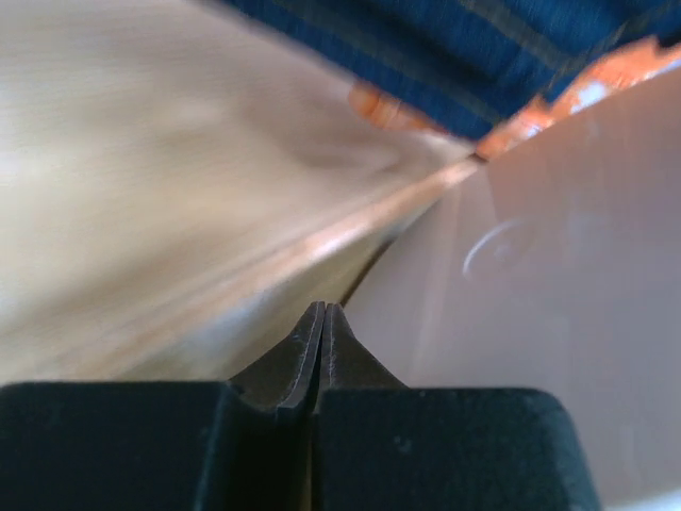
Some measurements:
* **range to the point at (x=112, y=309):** 19.6 cm
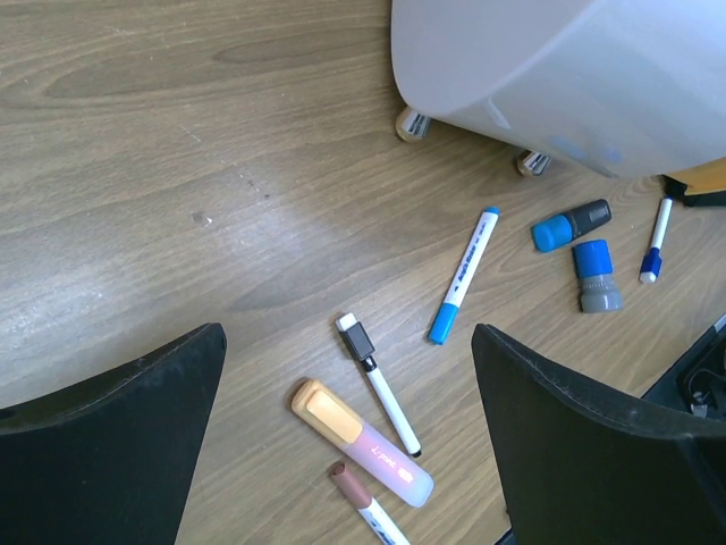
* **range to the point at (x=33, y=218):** 22.5 cm
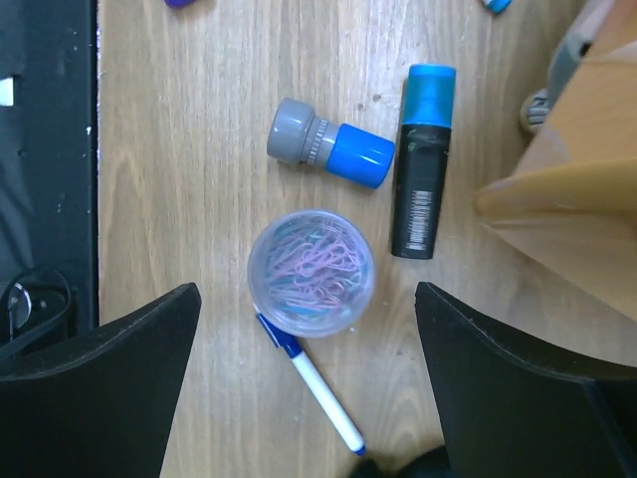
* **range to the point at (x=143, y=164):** 23.1 cm
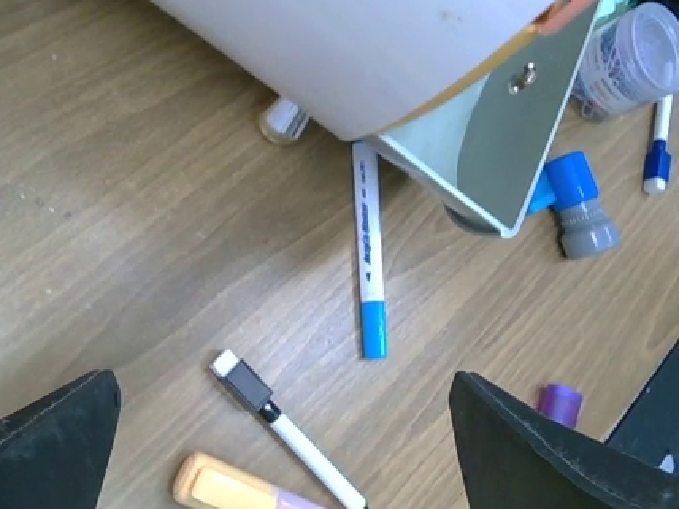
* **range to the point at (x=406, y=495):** 32.9 cm
